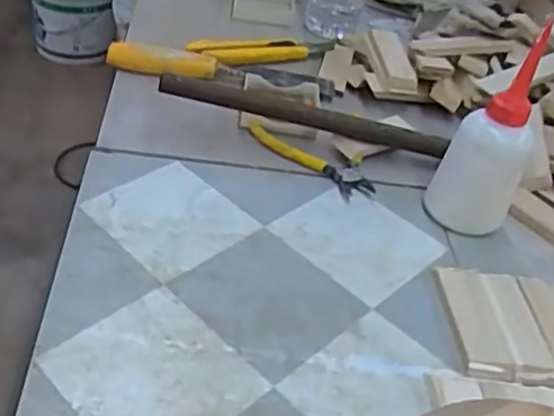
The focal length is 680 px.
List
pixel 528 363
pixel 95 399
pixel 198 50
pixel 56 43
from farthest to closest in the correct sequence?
pixel 56 43 > pixel 198 50 > pixel 528 363 > pixel 95 399

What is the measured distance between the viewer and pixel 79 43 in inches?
76.11

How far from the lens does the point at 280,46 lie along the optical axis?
72.8cm

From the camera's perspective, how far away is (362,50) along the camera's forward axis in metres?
0.740

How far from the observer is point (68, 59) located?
1975 mm

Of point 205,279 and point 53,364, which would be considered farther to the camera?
point 205,279

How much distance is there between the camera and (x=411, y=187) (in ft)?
1.999

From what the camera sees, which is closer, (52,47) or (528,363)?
(528,363)

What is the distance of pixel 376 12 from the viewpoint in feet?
2.853

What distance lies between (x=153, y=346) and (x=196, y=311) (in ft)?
0.141

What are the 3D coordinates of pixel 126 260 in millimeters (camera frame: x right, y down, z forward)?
(-108, 38, 481)

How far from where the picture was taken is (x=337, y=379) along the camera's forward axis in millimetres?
445

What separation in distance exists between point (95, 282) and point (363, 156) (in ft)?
0.890

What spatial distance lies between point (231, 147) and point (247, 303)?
17.2 centimetres

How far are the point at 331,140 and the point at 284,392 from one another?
0.260 meters

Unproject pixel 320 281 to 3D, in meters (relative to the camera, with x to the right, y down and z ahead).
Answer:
(0.030, 0.052, 0.506)

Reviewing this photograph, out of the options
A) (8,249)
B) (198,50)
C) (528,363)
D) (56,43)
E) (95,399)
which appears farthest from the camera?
(56,43)

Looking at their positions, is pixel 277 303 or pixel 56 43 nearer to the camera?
pixel 277 303

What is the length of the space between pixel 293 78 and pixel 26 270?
911 millimetres

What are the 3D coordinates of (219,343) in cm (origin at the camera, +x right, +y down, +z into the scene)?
(-3.8, 8.7, 44.3)

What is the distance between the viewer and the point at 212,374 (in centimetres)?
42.4

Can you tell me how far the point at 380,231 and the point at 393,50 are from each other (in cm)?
24.7

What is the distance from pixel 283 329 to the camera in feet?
1.496
